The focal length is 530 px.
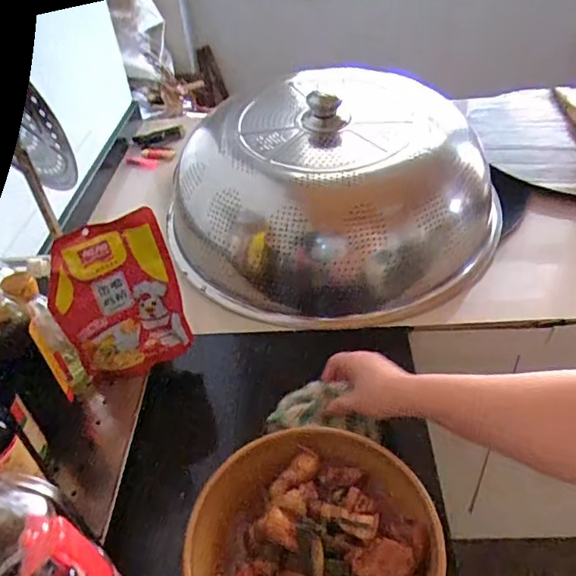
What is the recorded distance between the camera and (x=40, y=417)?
58.0cm

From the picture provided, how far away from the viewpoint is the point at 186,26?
2010mm

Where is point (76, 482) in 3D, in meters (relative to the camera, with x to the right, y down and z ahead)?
(-0.237, 0.218, 0.589)

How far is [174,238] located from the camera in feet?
2.99

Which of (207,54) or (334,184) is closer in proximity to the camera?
(334,184)

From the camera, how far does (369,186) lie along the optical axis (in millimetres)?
741

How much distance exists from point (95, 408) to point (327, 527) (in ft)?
1.14

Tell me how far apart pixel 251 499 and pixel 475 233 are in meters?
0.57

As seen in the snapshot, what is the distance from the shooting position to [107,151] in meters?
1.23

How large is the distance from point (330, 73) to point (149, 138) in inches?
19.23

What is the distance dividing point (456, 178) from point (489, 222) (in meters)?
0.17

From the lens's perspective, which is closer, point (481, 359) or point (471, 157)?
point (481, 359)

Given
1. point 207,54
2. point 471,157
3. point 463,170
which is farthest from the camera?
point 207,54

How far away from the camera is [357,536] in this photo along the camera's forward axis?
1.523 ft

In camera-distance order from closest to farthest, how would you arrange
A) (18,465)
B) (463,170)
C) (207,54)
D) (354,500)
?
(18,465)
(354,500)
(463,170)
(207,54)

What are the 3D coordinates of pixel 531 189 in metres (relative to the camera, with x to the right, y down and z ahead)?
(0.452, -0.183, 0.974)

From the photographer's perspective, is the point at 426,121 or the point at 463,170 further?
the point at 426,121

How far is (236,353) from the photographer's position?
0.77 m

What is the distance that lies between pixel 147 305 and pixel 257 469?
0.804 ft

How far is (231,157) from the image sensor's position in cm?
81.5

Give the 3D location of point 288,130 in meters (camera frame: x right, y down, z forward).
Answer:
(0.001, -0.249, 0.832)

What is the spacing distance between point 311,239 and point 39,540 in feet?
1.76

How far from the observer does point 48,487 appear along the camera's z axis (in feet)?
1.44
